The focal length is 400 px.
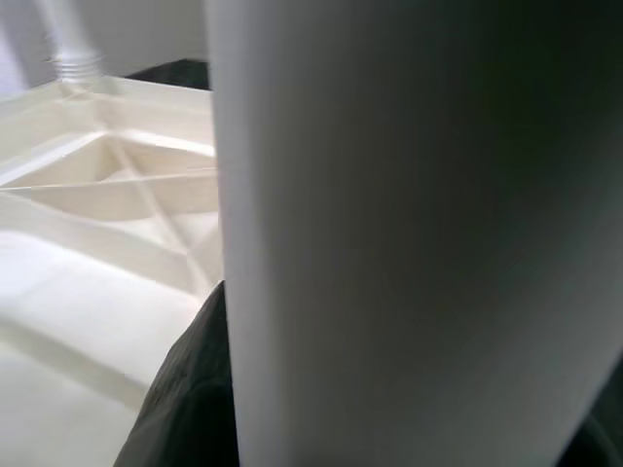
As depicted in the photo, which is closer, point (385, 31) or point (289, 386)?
point (385, 31)

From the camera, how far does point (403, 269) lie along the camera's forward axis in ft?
0.214

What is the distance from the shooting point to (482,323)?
0.068 meters

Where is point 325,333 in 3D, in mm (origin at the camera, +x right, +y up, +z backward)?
(3, -19, -71)

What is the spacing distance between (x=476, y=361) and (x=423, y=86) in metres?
0.048

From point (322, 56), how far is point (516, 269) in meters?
0.046

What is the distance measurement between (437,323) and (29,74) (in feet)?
1.542

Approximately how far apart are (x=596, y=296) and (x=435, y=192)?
0.037m

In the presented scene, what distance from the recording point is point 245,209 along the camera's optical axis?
73mm

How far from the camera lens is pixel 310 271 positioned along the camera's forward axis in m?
0.069

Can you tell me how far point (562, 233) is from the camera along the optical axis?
0.063 metres

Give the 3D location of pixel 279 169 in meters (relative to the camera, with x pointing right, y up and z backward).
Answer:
(-0.005, 0.010, -0.066)

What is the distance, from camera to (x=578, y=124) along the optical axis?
57mm

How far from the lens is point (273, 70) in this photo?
61 millimetres

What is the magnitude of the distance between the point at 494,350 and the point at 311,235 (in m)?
0.039

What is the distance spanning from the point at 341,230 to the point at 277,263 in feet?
0.047

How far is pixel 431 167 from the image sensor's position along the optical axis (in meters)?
0.060

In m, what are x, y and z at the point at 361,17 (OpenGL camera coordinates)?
(0.007, 0.029, -0.055)

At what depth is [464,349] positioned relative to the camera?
0.069m
